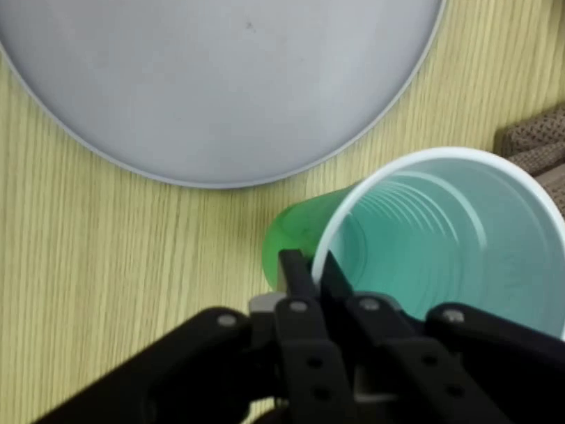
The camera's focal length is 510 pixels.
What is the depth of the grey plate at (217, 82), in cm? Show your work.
True span ≈ 22.3 cm
Edges: (25, 86), (405, 86)
Apparent span = 405 - 25 = 380 px
Depth = focal length × true span / apparent span = 510 × 22.3 / 380 = 29.9 cm
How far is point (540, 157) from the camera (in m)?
0.311
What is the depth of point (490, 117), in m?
0.323
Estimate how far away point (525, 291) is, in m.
0.174
